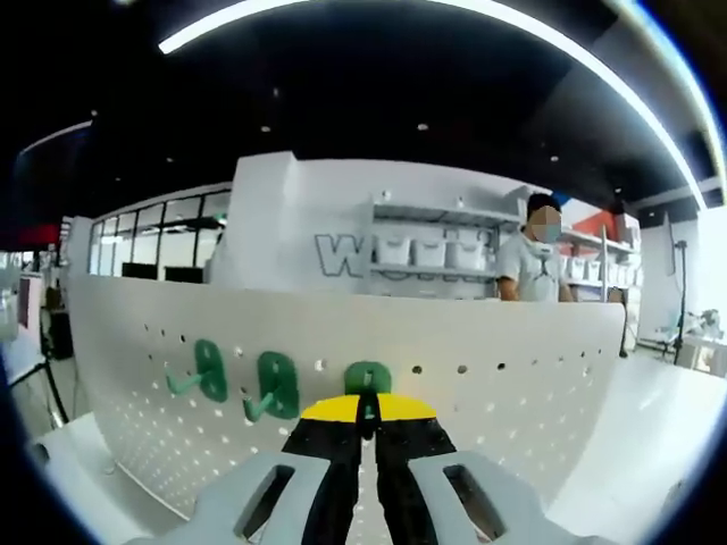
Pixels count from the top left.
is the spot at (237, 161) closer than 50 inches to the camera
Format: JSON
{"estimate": false}
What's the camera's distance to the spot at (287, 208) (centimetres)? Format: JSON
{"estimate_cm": 254.7}
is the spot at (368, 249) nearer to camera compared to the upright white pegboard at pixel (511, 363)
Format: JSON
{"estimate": false}
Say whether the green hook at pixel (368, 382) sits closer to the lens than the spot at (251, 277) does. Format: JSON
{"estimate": true}
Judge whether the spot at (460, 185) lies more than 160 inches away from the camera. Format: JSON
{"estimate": false}
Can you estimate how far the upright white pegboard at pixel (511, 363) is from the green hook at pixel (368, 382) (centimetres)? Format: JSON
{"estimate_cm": 8.6}
